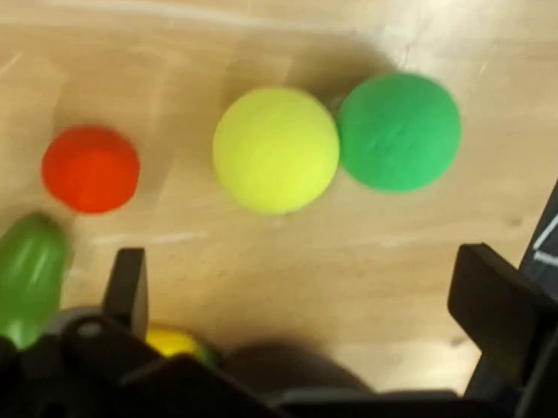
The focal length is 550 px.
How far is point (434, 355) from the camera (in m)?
0.39
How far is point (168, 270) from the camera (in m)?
0.33
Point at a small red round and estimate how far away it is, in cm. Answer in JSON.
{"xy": [90, 169], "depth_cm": 25.3}
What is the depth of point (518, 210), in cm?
34.1
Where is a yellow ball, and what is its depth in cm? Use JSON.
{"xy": [276, 150], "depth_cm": 25.6}
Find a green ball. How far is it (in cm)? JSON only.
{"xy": [400, 132], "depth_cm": 25.7}
